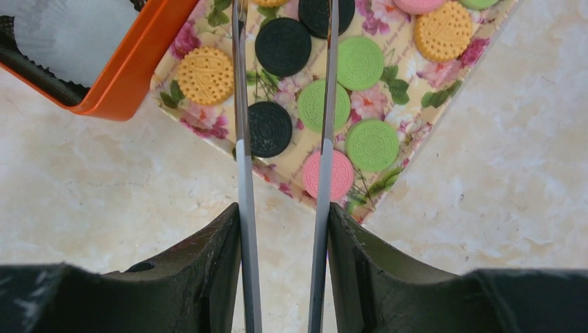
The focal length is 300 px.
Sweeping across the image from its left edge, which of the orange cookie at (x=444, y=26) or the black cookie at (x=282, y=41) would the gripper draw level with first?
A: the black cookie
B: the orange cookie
A
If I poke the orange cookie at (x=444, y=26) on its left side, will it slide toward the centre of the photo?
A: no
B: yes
A
